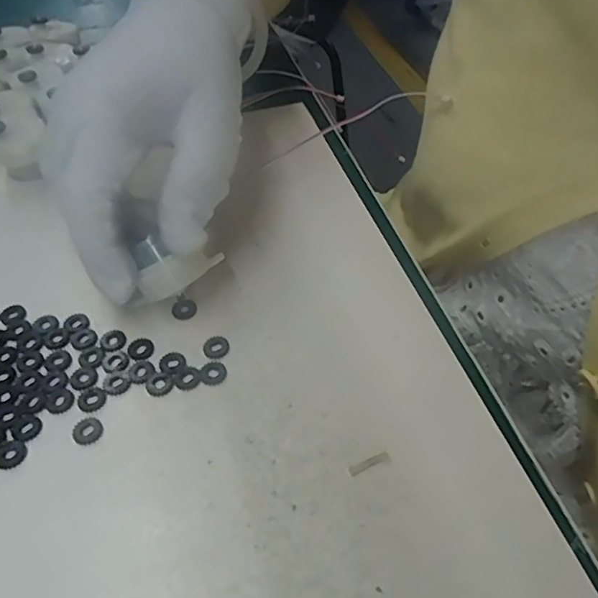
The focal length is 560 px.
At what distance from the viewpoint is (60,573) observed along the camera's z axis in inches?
7.15

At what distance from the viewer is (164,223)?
227 millimetres

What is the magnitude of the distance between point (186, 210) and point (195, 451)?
0.095m

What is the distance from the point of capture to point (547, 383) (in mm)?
265

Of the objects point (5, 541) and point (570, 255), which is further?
point (570, 255)

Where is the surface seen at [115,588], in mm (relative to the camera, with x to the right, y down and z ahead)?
(-58, 91, 178)

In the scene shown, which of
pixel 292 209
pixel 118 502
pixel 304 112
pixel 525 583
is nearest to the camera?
pixel 525 583

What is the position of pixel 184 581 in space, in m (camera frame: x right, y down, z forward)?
(-0.036, 0.089, 0.179)

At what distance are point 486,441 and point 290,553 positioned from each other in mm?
78

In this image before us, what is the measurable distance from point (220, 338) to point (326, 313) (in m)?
0.047

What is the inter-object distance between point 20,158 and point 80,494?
194 mm

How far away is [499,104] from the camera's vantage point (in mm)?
225

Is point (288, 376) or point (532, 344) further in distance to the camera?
point (532, 344)

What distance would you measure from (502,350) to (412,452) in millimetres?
103

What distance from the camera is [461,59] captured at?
0.816 feet

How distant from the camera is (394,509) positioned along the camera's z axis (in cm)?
18.9

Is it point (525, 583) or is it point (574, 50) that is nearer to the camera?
point (525, 583)

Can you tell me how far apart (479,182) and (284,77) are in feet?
0.591

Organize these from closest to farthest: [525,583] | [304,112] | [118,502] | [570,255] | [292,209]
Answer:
1. [525,583]
2. [118,502]
3. [570,255]
4. [292,209]
5. [304,112]

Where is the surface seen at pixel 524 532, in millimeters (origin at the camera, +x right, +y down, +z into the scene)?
(73, 76, 182)

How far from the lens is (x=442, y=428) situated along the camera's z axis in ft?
0.674

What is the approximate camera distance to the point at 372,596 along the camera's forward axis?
0.173m

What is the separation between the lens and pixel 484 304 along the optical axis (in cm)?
27.5
